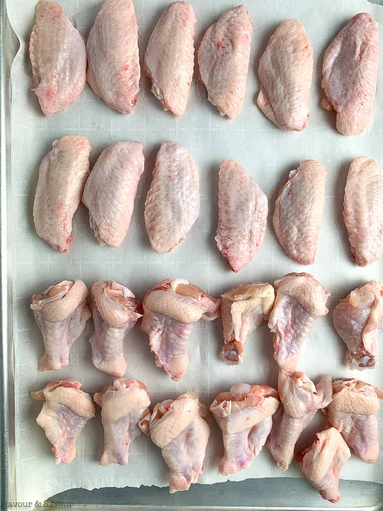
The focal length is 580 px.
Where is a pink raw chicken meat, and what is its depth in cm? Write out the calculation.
Pixel: (352, 73)
Endpoints: (345, 134), (358, 14)
Size in the image = √((358 - 345)² + (134 - 14)²) = 121 px
Actual size ≈ 9.3 cm
Distance = focal length × actual size / size in the image = 580 × 9.3 / 121 = 44.6 cm
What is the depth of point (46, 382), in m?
0.461
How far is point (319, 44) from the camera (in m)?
0.458
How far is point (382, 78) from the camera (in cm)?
45.6
